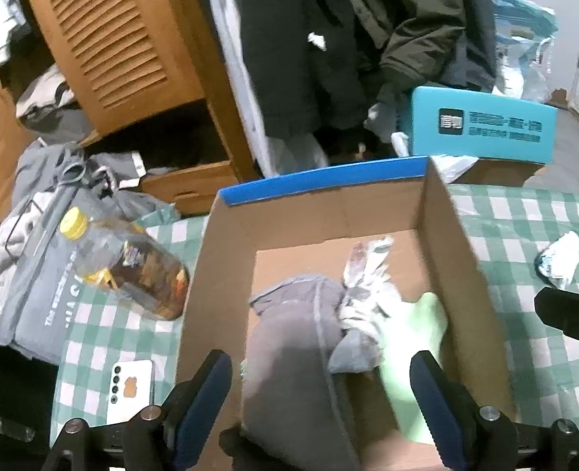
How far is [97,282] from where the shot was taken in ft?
0.85

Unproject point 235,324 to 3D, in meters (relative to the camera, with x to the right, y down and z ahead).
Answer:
(-0.058, 0.091, 0.293)

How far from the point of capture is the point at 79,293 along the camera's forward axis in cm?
41.7

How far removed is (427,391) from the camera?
81 millimetres

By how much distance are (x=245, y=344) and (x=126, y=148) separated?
887mm

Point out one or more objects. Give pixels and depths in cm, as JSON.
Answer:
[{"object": "blue-rimmed cardboard box", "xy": [321, 178], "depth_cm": 28.9}]

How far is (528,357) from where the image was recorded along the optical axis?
0.21m

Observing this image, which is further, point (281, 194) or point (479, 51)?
point (479, 51)

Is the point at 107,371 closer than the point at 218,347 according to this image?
No

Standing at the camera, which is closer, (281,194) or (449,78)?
(281,194)

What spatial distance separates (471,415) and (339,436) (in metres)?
0.18

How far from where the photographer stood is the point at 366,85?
54.8cm

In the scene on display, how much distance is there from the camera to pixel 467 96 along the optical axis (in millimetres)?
418

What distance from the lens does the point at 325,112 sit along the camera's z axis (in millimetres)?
561

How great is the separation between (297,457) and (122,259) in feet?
0.81

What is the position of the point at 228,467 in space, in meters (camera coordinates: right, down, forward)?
(-0.063, 0.211, 0.204)

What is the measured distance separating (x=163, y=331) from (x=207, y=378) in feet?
1.03

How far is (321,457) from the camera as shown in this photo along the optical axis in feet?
0.61
